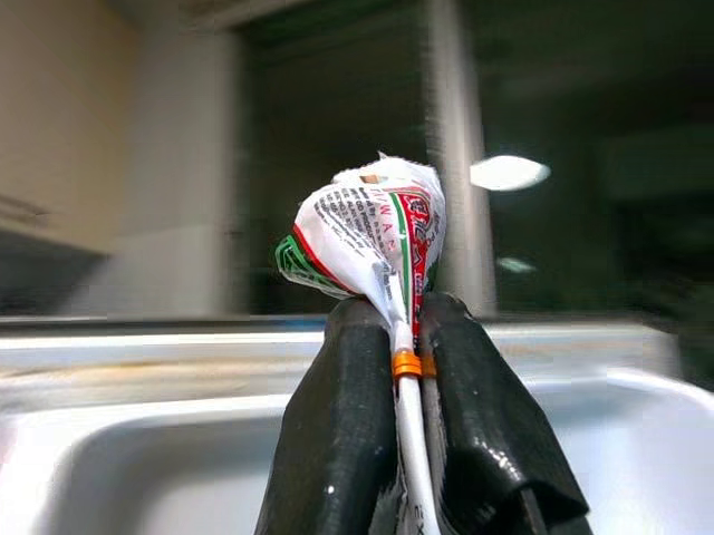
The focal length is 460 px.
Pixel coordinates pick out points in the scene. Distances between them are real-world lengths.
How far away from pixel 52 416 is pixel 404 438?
155mm

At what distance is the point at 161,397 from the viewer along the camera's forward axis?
0.186m

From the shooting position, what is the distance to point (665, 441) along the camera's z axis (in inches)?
9.83

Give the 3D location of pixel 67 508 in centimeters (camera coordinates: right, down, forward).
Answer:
(-10.1, 8.4, 15.7)

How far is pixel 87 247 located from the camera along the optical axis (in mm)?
889

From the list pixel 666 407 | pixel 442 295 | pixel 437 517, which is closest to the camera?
pixel 437 517

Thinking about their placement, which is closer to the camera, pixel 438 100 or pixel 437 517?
pixel 437 517

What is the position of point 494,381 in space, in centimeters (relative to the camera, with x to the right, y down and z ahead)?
(1.9, 1.6, 6.4)

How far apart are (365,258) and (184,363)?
0.143m

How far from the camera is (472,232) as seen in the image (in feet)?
2.884

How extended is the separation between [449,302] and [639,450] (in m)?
0.248

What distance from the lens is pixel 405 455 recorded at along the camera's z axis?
0.065m

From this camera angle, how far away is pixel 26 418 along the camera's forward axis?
0.160 metres

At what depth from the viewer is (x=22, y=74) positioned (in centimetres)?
81.3

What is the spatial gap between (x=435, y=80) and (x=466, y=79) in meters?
0.064

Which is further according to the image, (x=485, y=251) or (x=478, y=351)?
(x=485, y=251)

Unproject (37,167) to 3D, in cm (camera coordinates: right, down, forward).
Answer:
(-59.5, -18.5, 83.0)

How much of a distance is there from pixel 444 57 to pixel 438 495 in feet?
3.206

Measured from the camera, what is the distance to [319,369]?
6.8cm

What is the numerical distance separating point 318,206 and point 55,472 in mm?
132

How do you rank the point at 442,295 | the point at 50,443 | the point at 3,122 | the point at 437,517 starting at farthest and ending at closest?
the point at 3,122
the point at 50,443
the point at 442,295
the point at 437,517

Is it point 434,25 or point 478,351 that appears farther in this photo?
point 434,25

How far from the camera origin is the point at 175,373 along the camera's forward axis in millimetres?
196
